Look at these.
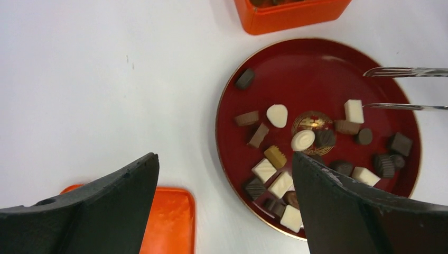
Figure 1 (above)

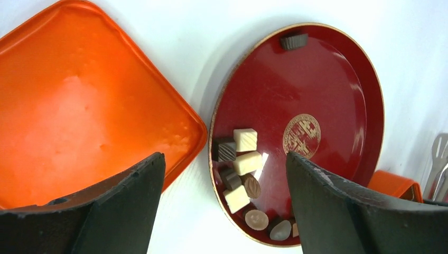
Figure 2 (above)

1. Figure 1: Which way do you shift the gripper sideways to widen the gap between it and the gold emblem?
left
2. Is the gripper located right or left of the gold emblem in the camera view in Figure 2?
left
